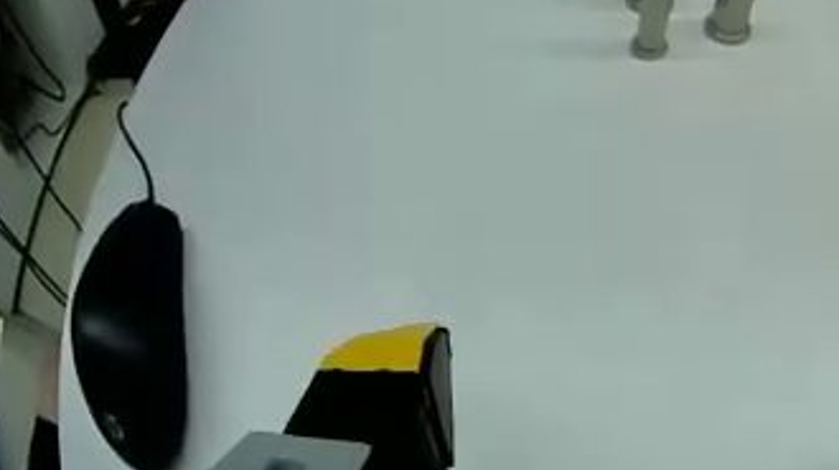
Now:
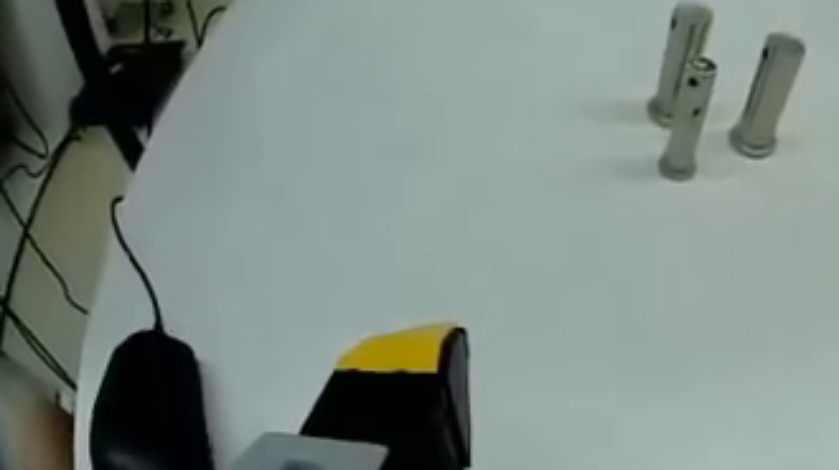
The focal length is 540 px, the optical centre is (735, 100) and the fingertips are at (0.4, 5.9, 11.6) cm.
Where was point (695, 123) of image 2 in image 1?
[663, 1]
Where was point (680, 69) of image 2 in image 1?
out of view
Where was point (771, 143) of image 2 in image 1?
[745, 31]
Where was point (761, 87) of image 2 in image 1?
out of view
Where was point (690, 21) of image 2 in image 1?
out of view
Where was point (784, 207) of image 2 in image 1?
[752, 90]
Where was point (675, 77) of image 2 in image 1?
out of view
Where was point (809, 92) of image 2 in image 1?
out of view
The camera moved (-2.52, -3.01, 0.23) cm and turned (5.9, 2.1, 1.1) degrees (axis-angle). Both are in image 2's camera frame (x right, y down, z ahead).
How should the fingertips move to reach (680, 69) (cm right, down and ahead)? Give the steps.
Same point in image 1: out of view, so can't triangulate
Depth ~ 26.7 cm
Right of the camera = (x - centre x) * depth / focal length = (680 - 735) * 26.7 / 540 = -2.7 cm
Down from the camera = (y - centre y) * depth / focal length = (69 - 100) * 26.7 / 540 = -1.5 cm
From the fingertips = (right, down, depth) - fingertips = (-2.7, -1.5, 26.7) - (0.4, 5.9, 11.6) = (-3.1, -7.4, 15.1) cm
If I closed now, would that point be between the fingertips? no
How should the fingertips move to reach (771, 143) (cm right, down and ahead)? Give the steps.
Same point in image 1: (745, 31)
Lens distortion: small
With the camera's turn undone = (745, 31) rotated by (-5.9, -2.1, -1.1) degrees = (724, 87)
Shift in y = 87 - 143 = -56 px
Pixels from centre = 87 - 100 = -13 px
Depth = (focal length * move down - pixels from centre * move ahead) / shift = (540 * (-3.01) - (-13) * 0.23) / (-56) = (-1625.4 - (-2.99)) / (-56) = -1622.41 / (-56) = 29.0 cm
Right of the camera = (x - centre x) * depth / focal length = (771 - 735) * 29.0 / 540 = 1.9 cm
Down from the camera = (y - centre y) * depth / focal length = (143 - 100) * 29.0 / 540 = 2.3 cm
From the fingertips = (right, down, depth) - fingertips = (1.9, 2.3, 29.0) - (0.4, 5.9, 11.6) = (1.5, -3.6, 17.4) cm
If I closed now, would that point be between the fingertips? no
